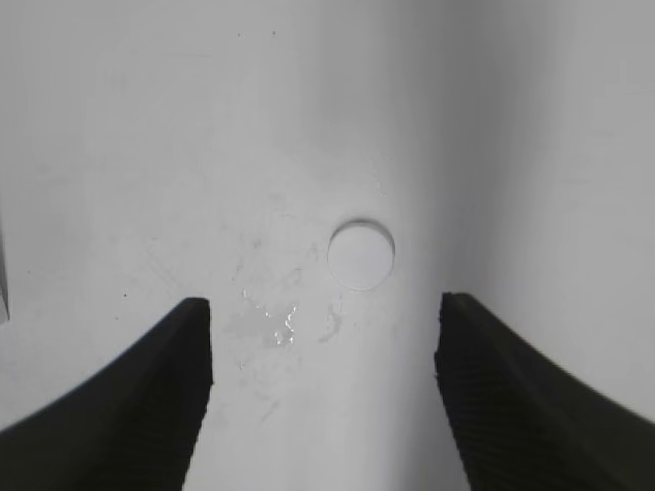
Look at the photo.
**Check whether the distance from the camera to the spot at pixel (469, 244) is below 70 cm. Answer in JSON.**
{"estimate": true}

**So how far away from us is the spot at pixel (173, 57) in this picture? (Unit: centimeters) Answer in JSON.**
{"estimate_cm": 28.6}

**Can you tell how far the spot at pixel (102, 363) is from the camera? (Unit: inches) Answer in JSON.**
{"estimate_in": 13.3}

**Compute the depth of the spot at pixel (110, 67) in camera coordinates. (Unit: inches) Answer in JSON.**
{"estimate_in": 11.5}

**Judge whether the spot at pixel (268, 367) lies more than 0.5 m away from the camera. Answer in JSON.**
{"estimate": false}

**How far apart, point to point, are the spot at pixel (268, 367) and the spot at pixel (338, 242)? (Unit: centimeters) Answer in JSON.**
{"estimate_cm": 9.5}

